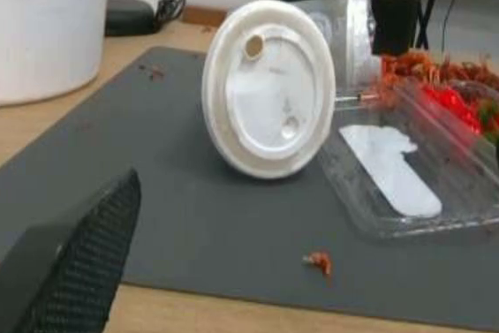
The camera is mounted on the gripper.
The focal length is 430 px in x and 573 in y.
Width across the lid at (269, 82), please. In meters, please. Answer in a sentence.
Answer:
A gripper closing on the lid at (269, 82) needs an opening of about 0.088 metres.
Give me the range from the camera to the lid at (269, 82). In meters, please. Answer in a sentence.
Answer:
Along the camera's viewing axis, the lid at (269, 82) is 0.276 metres out.
